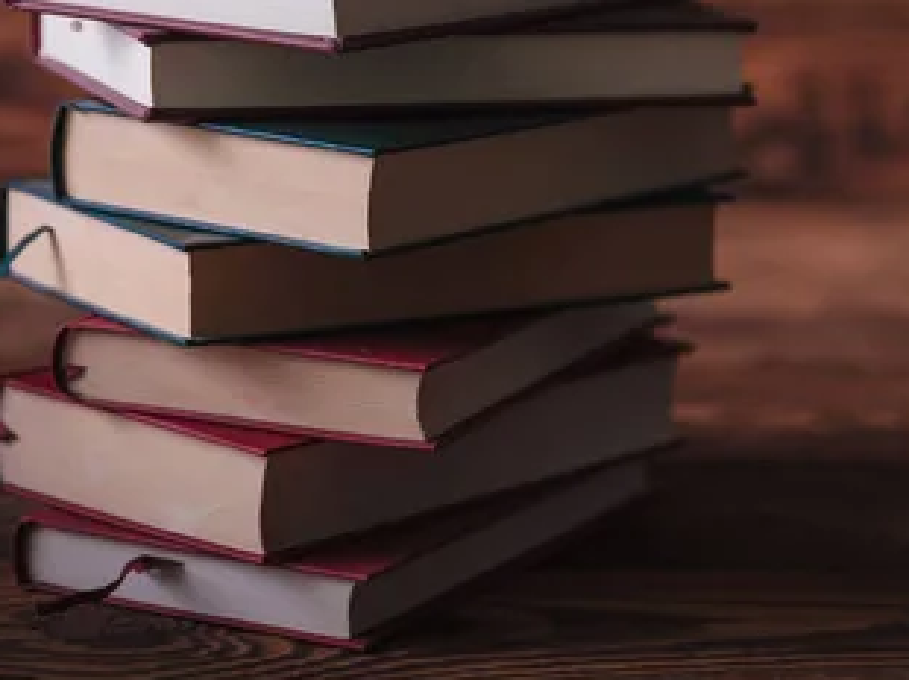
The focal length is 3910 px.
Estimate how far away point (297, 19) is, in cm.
101.3
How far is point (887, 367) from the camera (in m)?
1.35
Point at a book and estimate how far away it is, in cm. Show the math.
Pixel: (347, 285)
Endpoints: (13, 274), (711, 262)
Size in pixels = sqrt((711 - 13)^2 + (274 - 262)^2) = 698 px
True size: about 19.1 cm
Depth = focal length * true size / size in pixels = 3910 * 19.1 / 698 = 107.0 cm
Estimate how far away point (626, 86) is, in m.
1.10
